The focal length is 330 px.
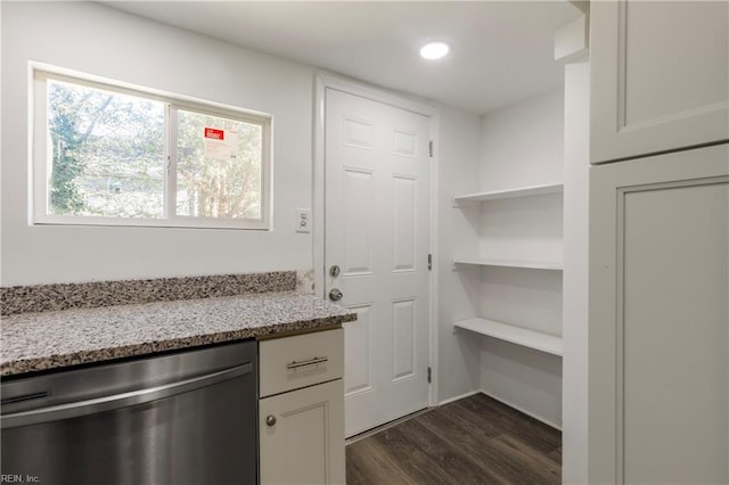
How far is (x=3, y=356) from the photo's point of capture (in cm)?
79

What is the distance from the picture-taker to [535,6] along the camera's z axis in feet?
4.44

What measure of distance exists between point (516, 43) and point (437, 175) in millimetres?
914

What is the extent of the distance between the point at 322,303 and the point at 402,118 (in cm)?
142

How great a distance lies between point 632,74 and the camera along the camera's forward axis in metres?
0.72

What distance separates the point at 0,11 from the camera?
1.19 metres

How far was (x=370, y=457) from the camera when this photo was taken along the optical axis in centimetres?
183

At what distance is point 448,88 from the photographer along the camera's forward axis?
2.12 metres

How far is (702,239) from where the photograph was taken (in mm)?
626

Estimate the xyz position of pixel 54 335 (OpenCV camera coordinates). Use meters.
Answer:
(-0.91, 0.27, 0.96)

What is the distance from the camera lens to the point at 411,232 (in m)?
2.26

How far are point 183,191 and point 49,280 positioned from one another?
0.61 m

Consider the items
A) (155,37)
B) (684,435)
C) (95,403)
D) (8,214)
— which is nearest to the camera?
(684,435)

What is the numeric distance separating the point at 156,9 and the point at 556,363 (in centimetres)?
288

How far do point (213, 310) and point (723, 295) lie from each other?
4.74 ft

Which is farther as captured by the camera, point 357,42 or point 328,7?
point 357,42

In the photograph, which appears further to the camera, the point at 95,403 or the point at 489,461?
the point at 489,461

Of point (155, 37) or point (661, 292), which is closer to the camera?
point (661, 292)

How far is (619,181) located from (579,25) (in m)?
1.09

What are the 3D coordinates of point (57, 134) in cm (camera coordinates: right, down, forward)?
(-126, -44, 134)

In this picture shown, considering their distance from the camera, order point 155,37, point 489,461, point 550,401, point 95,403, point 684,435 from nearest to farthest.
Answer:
point 684,435 → point 95,403 → point 155,37 → point 489,461 → point 550,401

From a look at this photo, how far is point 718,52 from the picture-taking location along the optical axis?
0.61m

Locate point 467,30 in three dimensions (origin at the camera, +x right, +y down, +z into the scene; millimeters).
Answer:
(477, -982, 1512)
